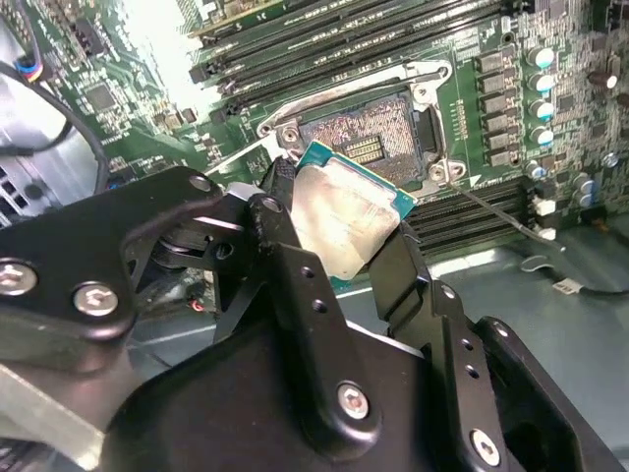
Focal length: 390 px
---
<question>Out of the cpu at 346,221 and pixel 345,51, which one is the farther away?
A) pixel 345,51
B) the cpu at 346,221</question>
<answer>A</answer>
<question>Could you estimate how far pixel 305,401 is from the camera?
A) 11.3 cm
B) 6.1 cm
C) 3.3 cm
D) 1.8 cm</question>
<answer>B</answer>
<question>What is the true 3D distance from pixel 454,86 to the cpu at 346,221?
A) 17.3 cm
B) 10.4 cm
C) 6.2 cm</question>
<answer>B</answer>
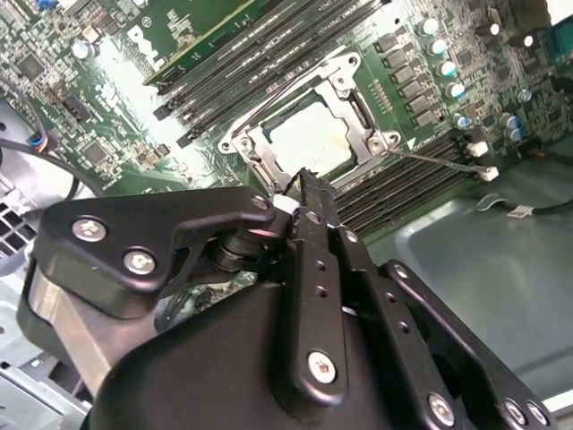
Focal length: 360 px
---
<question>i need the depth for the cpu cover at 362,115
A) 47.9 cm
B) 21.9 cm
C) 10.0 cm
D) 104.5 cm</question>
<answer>B</answer>
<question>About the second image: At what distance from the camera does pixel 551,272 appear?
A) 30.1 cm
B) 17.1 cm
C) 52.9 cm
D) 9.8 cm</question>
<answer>B</answer>
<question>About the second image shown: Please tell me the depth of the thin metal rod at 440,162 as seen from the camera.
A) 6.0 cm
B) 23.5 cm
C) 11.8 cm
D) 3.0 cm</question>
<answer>B</answer>
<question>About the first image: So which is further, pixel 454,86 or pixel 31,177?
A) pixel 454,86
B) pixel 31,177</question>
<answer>B</answer>
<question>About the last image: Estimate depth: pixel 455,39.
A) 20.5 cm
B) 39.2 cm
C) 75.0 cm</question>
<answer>A</answer>
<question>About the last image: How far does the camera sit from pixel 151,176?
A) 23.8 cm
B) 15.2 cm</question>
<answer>A</answer>
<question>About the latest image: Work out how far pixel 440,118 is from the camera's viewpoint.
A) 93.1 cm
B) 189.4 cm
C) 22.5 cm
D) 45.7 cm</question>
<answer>C</answer>
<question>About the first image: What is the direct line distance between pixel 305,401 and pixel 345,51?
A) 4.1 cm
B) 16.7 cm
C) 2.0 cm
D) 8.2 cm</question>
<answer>B</answer>
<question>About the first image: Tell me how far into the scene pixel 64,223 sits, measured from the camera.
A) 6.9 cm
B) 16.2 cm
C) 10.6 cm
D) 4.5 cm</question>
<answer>A</answer>
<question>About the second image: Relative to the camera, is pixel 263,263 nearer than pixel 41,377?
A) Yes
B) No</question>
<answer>A</answer>
